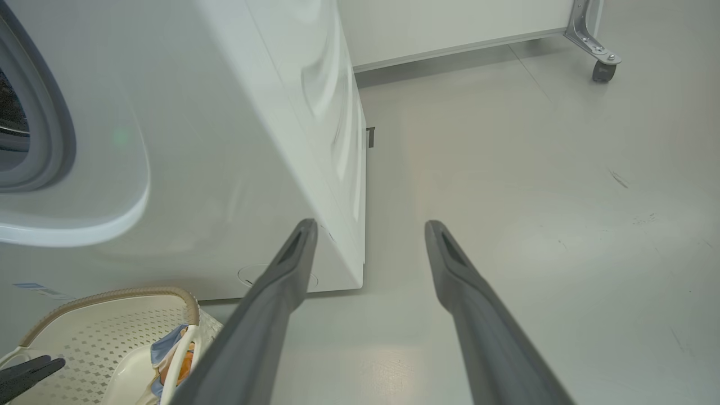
The grey gasket @ <55, 124> and pixel <158, 116> sit about 9.8 centimeters from each other.
Pixel <473, 220> and pixel <210, 61> sit about 41.7 centimeters from each other.
Pixel <449, 169> and pixel <280, 66> sit about 39.8 centimeters from each other.
Pixel <573, 185> and pixel <188, 329> sit about 57.7 centimeters from each other.
Seen from the camera, the grey gasket @ <55, 124> lies at a depth of 19.4 centimeters.
Of pixel <449, 169> and pixel <280, 66>, the one nearer the lens is pixel <280, 66>.
The z-distance from the camera to pixel <573, 185> is 44.9 centimeters.
